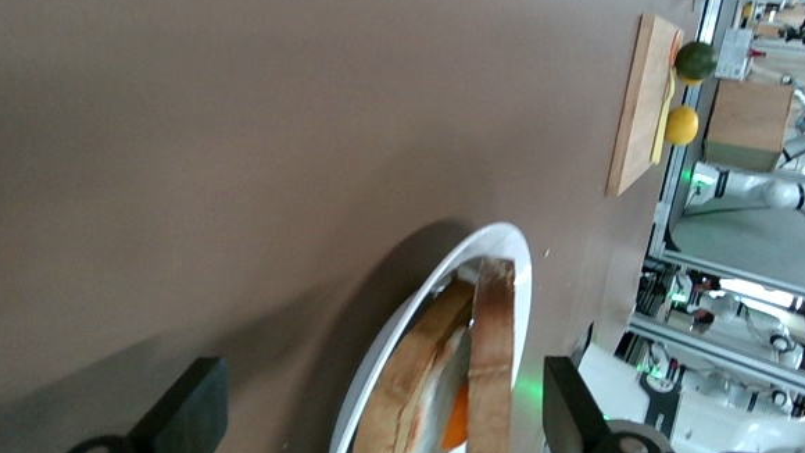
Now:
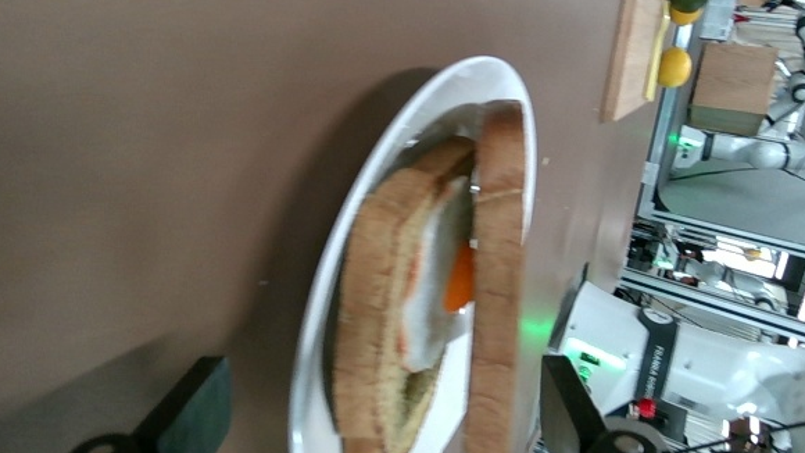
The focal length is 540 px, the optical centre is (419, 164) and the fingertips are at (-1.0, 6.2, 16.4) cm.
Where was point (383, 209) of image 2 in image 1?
[389, 396]
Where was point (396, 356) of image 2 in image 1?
out of view
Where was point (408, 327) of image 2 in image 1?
out of view
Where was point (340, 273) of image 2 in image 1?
[351, 442]
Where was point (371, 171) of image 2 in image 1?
[381, 362]
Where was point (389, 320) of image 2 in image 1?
out of view
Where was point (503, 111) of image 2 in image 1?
[495, 288]
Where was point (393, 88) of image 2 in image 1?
[403, 252]
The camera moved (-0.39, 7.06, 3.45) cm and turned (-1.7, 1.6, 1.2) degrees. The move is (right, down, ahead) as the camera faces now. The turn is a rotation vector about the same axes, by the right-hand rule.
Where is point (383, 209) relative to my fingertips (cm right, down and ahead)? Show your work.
Match in image 1: (389, 396)
Lens distortion: small
With the camera's turn undone = (389, 396) rotated by (1.7, -1.6, -1.2) degrees = (379, 378)
Disparity in y = 378 - 209 = 169 px
Pixels from centre = 378 - 164 = 214 px
Depth = (focal length * move down - pixels from centre * move ahead) / disparity = (540 * 7.06 - 214 * 3.45) / 169 = (3812.4 - 738.3) / 169 = 3074.1 / 169 = 18.2 cm
Right of the camera = (x - centre x) * depth / focal length = (383 - 419) * 18.2 / 540 = -1.2 cm
Down from the camera = (y - centre y) * depth / focal length = (209 - 164) * 18.2 / 540 = 1.5 cm
From the fingertips = (right, down, depth) - fingertips = (-1.2, 1.5, 18.2) - (-1.0, 6.2, 16.4) = (-0.2, -4.7, 1.8) cm
If I closed now, would that point be between the fingertips? no
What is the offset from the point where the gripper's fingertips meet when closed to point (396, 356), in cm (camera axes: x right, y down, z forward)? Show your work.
Match in image 1: out of view, so can't triangulate
Estimated depth ≈ 21.1 cm
Right of the camera = (x - centre x) * depth / focal length = (396 - 419) * 21.1 / 540 = -0.9 cm
Down from the camera = (y - centre y) * depth / focal length = (356 - 164) * 21.1 / 540 = 7.5 cm
From the fingertips = (right, down, depth) - fingertips = (-0.9, 7.5, 21.1) - (-1.0, 6.2, 16.4) = (0.1, 1.3, 4.7) cm
If I closed now, would that point be between the fingertips? no
